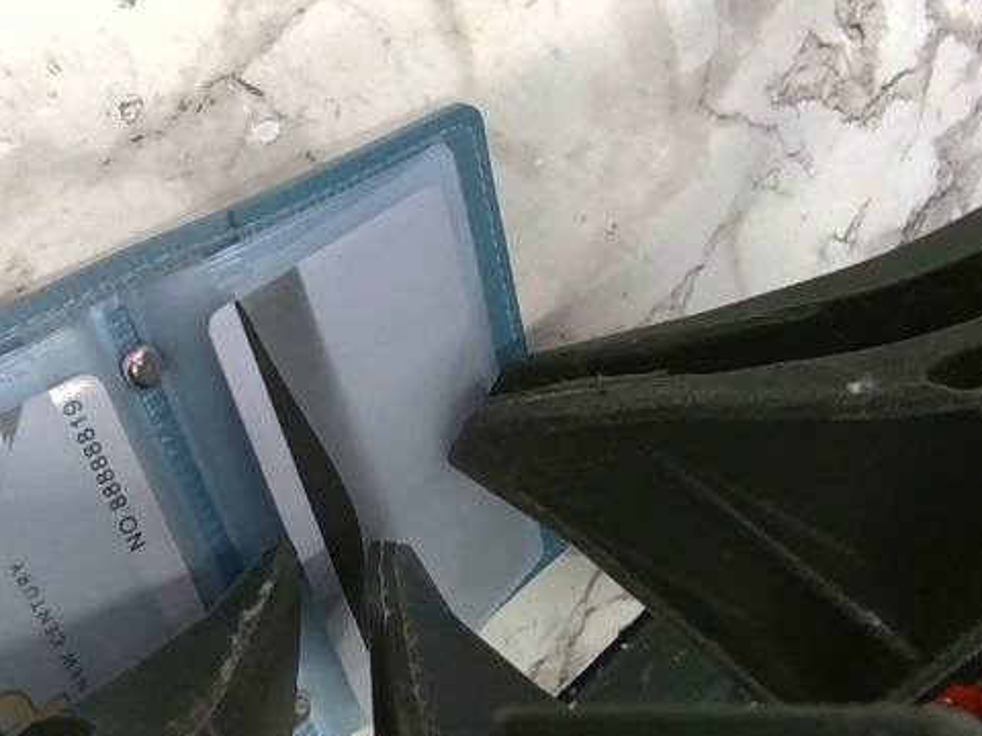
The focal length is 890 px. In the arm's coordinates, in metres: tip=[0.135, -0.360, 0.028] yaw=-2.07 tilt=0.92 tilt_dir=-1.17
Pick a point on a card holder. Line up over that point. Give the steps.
Card holder: at (494, 262)
Where the gripper would land: (304, 547)
Gap right in the picture ≈ 0.048 m
Gap up in the picture ≈ 0.050 m
Picture right, in the arm's axes = (cos(yaw), sin(yaw)) = (cos(-2.07), sin(-2.07)) = (-0.479, -0.878)
Picture up, in the arm's axes = (-sin(yaw), cos(yaw)) = (0.878, -0.479)
Move = gap right * picture right + gap up * picture up = 0.048 * (-0.479, -0.878) + 0.050 * (0.878, -0.479) = (0.021, -0.066) m
New position = tip + move = (0.135, -0.360) + (0.021, -0.066) = (0.156, -0.426) m
Length of the move = sqrt(0.021^2 + (-0.066)^2) = 0.069 m
Lined up before the move (within 0.02 m)? 0.069 >= 0.02, so no
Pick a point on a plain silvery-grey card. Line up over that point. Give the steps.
Plain silvery-grey card: at (408, 340)
Where the gripper would land: (304, 547)
Gap right in the picture ≈ 0.023 m
Gap up in the picture ≈ 0.035 m
Picture right, in the arm's axes = (cos(yaw), sin(yaw)) = (cos(-2.07), sin(-2.07)) = (-0.479, -0.878)
Picture up, in the arm's axes = (-sin(yaw), cos(yaw)) = (0.878, -0.479)
Move = gap right * picture right + gap up * picture up = 0.023 * (-0.479, -0.878) + 0.035 * (0.878, -0.479) = (0.020, -0.037) m
New position = tip + move = (0.135, -0.360) + (0.020, -0.037) = (0.155, -0.397) m
Length of the move = sqrt(0.020^2 + (-0.037)^2) = 0.042 m
Lined up before the move (within 0.02 m)? 0.042 >= 0.02, so no
